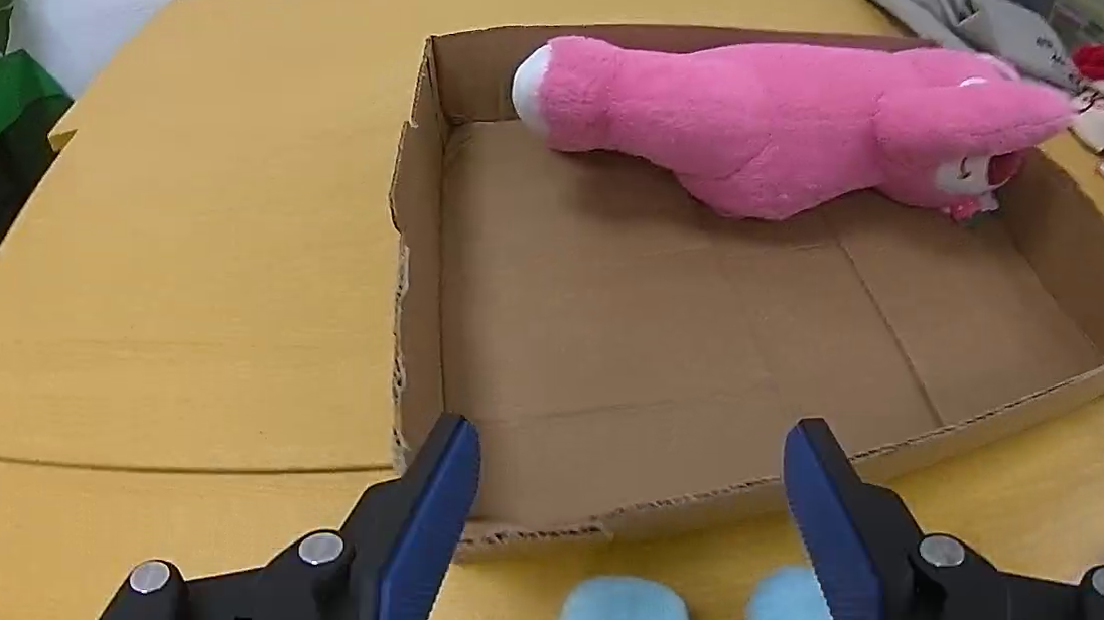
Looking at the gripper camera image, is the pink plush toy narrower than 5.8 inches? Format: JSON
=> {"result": true}
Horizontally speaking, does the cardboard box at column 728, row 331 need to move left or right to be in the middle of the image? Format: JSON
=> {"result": "left"}
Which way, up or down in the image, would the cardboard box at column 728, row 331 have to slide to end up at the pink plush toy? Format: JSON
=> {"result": "up"}
